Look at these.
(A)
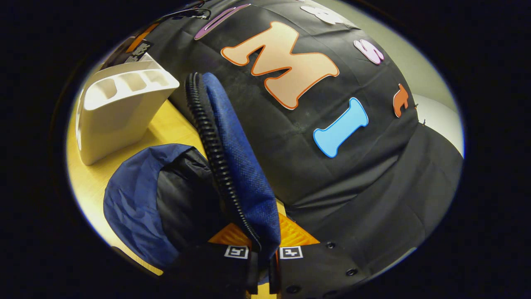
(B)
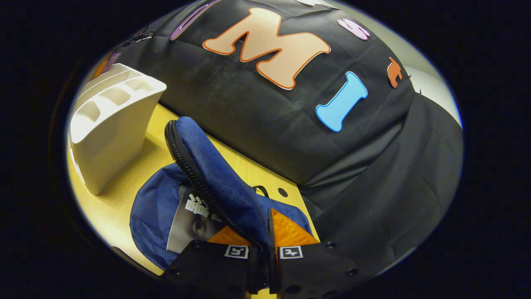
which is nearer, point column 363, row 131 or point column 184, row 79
point column 184, row 79
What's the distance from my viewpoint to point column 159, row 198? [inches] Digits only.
6.6
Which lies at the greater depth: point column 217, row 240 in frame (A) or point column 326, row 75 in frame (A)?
point column 326, row 75 in frame (A)
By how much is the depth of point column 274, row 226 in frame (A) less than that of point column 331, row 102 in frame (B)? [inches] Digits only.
13.6
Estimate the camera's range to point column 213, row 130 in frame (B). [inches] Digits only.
18.6
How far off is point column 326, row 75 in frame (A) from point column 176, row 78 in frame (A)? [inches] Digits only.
24.2
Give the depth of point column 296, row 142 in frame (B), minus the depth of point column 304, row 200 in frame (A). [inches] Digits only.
-4.4
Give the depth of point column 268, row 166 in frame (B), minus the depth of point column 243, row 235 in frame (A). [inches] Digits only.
19.8
